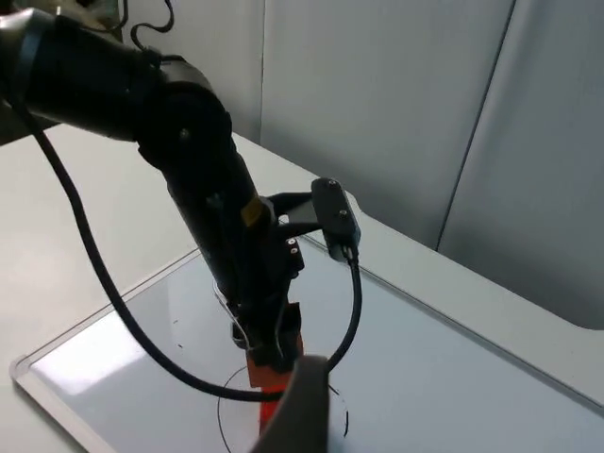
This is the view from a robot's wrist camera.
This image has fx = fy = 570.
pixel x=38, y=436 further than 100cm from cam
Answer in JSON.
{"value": false}
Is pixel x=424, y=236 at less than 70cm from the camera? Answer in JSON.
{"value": false}
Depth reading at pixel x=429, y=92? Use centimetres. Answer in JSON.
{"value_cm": 79.3}
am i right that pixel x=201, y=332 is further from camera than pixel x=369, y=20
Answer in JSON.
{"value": false}
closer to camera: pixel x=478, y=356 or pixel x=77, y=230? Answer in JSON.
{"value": "pixel x=478, y=356"}
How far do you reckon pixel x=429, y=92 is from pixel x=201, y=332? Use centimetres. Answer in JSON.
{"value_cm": 44.5}
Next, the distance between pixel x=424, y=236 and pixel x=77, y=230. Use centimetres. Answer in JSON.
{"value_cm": 51.5}
